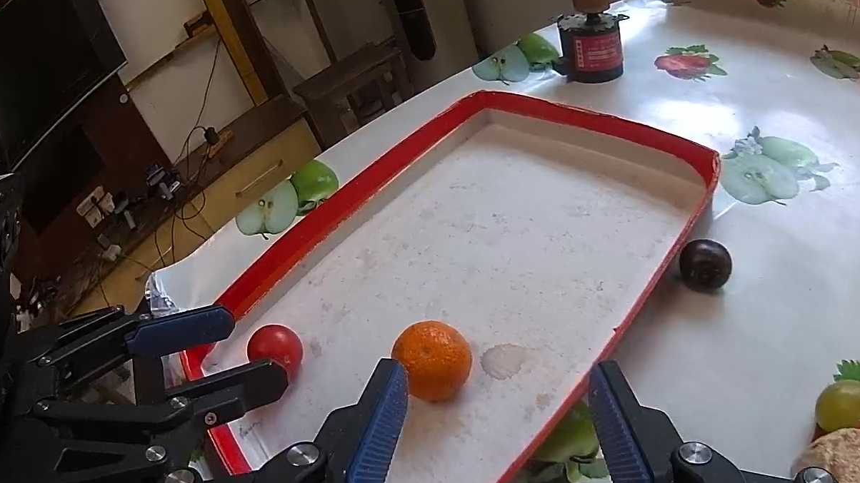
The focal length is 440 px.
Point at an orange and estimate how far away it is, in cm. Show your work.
Position in the image: (433, 352)
Edges: (416, 323), (453, 395)
Apparent span = sqrt((453 - 416)^2 + (395 - 323)^2) = 81 px
Physical span: about 3.6 cm
Distance = focal length * physical span / apparent span = 440 * 3.6 / 81 = 19.6 cm
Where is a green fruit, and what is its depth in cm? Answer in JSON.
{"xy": [846, 401], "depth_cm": 13.3}
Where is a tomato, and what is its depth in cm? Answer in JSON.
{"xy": [278, 343], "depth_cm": 21.2}
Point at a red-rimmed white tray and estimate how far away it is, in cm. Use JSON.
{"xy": [521, 220], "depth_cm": 27.1}
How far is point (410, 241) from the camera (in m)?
0.280
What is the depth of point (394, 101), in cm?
174.2
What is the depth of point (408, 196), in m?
0.313
